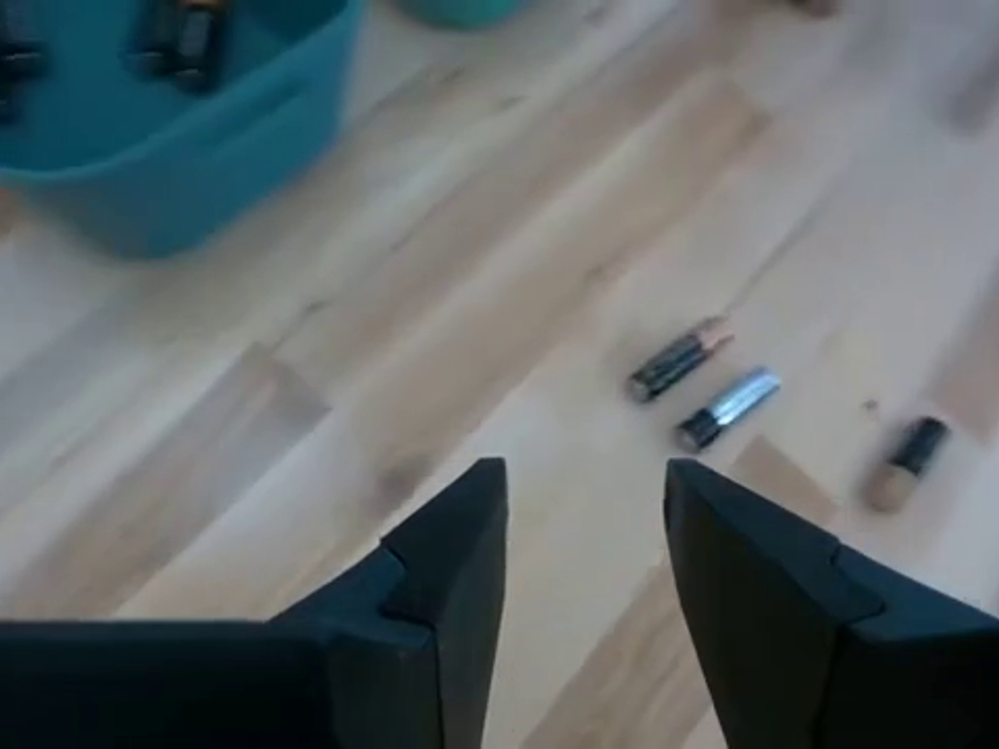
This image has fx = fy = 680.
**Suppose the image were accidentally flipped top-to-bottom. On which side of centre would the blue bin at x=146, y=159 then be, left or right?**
left

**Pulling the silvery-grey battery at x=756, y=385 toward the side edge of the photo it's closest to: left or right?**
right

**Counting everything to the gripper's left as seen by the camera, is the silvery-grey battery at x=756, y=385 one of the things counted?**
no

